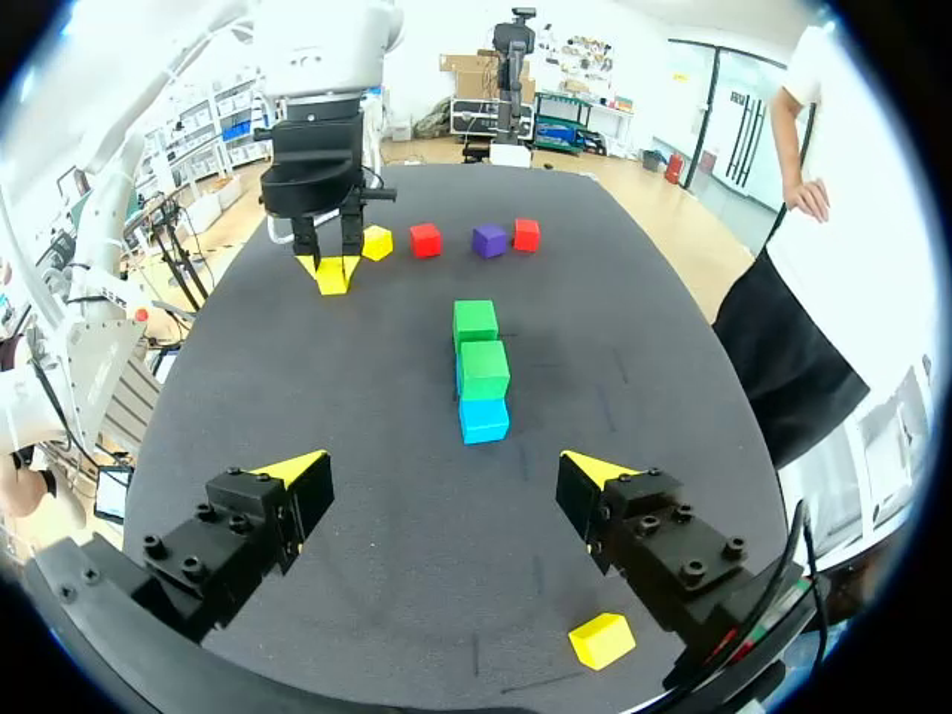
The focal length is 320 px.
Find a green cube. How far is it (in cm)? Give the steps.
Pixel: (484, 368)
Endpoints: (484, 341), (484, 399)
Span in the image = 399 - 341 = 58 px
Real span ≈ 3.9 cm
Distance = focal length · real span / span in the image = 320 · 3.9 / 58 = 21.5 cm
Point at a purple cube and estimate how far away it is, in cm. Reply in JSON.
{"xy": [491, 238], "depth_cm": 35.6}
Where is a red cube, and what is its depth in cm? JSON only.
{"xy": [424, 237], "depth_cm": 35.7}
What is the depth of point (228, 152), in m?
2.887
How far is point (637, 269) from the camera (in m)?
0.377
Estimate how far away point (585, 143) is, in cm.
311.8
